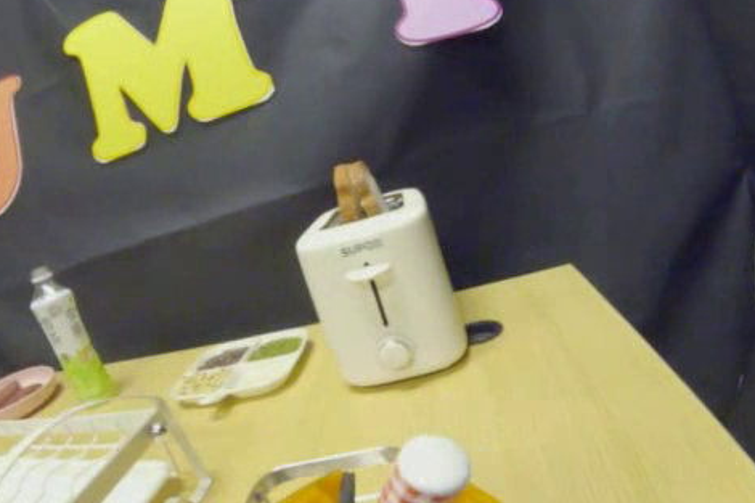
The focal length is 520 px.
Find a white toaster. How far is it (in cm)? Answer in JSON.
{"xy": [371, 261], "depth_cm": 42.5}
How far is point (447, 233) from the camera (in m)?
0.695
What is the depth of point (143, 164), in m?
0.713
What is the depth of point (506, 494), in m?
0.268
